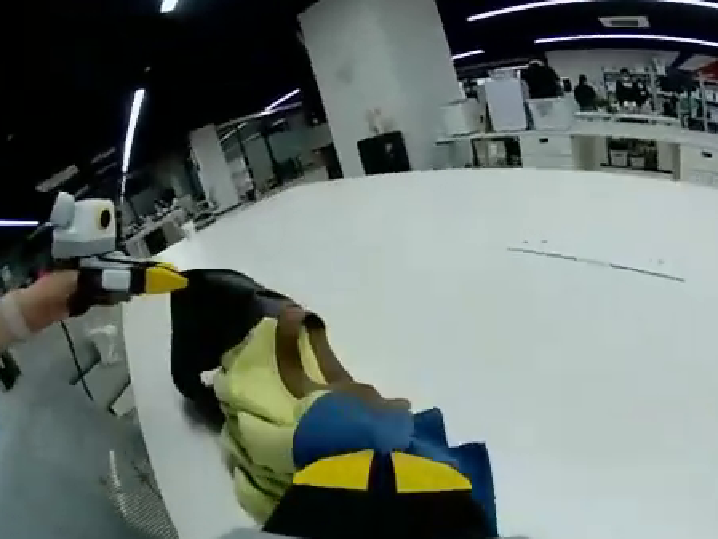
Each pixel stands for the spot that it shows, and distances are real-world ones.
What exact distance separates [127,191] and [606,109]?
302.68 inches

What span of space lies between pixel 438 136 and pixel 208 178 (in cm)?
444.6

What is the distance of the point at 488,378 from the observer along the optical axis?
10.98 inches

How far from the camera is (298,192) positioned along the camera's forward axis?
1.687m

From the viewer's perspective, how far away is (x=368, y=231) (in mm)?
761

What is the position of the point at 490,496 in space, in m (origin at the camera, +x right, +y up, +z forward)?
(0.087, -0.151, 0.175)

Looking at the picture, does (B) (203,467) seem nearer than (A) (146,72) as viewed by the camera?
Yes

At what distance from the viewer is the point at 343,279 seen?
0.560 metres

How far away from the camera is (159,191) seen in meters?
5.030

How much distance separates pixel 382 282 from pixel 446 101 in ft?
9.697

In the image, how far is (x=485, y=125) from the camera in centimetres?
231.1

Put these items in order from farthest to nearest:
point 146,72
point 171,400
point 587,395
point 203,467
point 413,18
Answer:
point 146,72, point 413,18, point 171,400, point 203,467, point 587,395

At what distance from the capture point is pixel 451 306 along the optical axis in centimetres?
40.2

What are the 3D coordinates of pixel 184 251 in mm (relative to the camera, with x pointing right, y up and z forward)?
(-710, 81, 1247)

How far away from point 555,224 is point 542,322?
0.295m

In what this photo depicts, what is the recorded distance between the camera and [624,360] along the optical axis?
233mm

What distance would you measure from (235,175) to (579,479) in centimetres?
620.6

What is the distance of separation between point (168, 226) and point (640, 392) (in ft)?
18.761

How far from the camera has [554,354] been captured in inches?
10.91

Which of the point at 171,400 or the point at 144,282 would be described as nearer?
the point at 144,282

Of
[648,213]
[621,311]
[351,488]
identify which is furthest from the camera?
[648,213]

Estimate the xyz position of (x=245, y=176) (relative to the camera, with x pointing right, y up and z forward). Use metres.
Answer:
(-2.033, 1.679, 5.660)

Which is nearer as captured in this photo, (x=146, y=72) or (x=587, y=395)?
(x=587, y=395)
